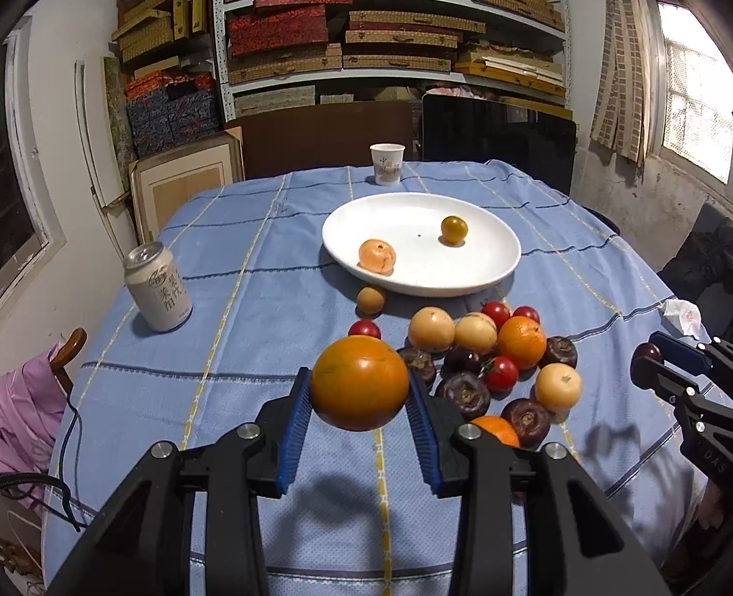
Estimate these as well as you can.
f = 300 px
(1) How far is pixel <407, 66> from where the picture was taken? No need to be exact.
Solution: Looks like 1.08 m.
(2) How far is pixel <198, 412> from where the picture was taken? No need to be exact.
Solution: Looks like 0.21 m.
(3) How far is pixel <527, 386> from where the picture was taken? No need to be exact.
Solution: Looks like 0.22 m.
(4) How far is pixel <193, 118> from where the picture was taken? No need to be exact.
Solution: Looks like 1.10 m.
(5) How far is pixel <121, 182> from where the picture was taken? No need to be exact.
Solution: Looks like 1.05 m.
